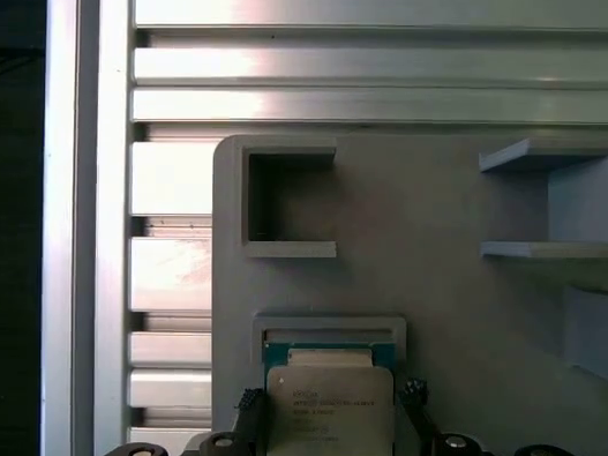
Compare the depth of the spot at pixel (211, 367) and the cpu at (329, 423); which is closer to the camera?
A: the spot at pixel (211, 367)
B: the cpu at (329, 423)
B
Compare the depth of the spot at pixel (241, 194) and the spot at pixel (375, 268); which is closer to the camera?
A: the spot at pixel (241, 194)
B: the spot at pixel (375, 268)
A
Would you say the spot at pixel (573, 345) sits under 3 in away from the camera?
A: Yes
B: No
B
